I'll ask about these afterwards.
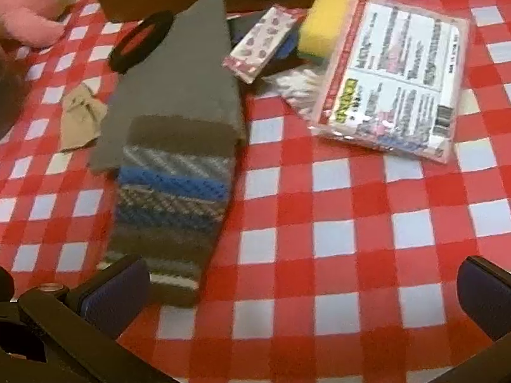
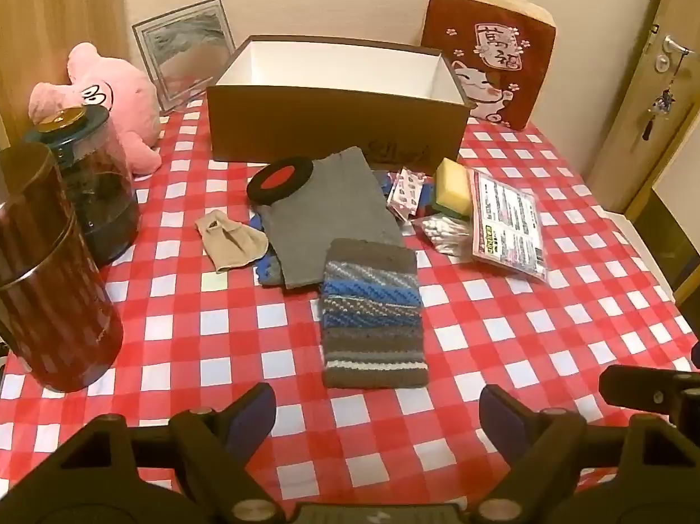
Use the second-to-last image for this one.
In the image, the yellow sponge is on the right.
